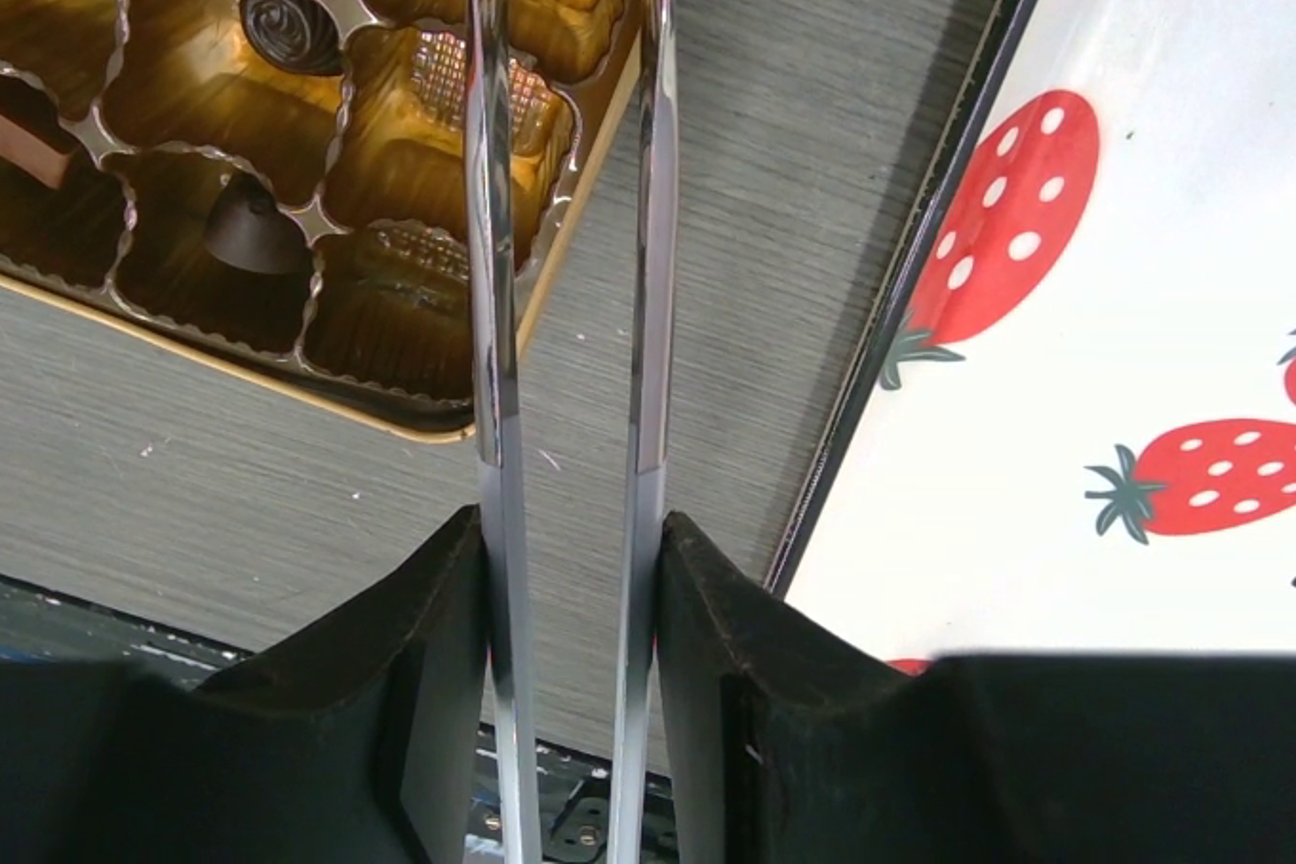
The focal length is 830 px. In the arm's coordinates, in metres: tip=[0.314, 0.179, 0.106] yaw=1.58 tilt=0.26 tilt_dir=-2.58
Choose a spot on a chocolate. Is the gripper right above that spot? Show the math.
Chocolate: pixel (21, 132)
Spot straight below the gripper: (621, 276)
Offset right in the image ≈ -0.123 m
Offset up in the image ≈ 0.048 m
Image right, in the arm's axes = (cos(yaw), sin(yaw)) = (cos(1.58), sin(1.58)) = (-0.009, 1.000)
Image up, in the arm's axes = (-sin(yaw), cos(yaw)) = (-1.000, -0.009)
Move = offset right × image right + offset up × image up = -0.123 × (-0.009, 1.000) + 0.048 × (-1.000, -0.009) = (-0.047, -0.123) m
Target = tip + move = (0.314, 0.179) + (-0.047, -0.123) = (0.267, 0.056) m
Distance to move = √((-0.047)² + (-0.123)²) = 0.132 m
Lined up (within 0.02 m)? 0.132 ≥ 0.02, so no
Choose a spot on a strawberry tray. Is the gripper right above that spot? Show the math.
Strawberry tray: pixel (1108, 474)
Spot straight below the gripper: (621, 276)
Offset right in the image ≈ 0.146 m
Offset up in the image ≈ -0.053 m
Image right, in the arm's axes = (cos(yaw), sin(yaw)) = (cos(1.58), sin(1.58)) = (-0.009, 1.000)
Image up, in the arm's axes = (-sin(yaw), cos(yaw)) = (-1.000, -0.009)
Move = offset right × image right + offset up × image up = 0.146 × (-0.009, 1.000) + (-0.053) × (-1.000, -0.009) = (0.052, 0.146) m
Target = tip + move = (0.314, 0.179) + (0.052, 0.146) = (0.366, 0.325) m
Distance to move = √(0.052² + 0.146²) = 0.155 m
Lined up (within 0.02 m)? 0.155 ≥ 0.02, so no
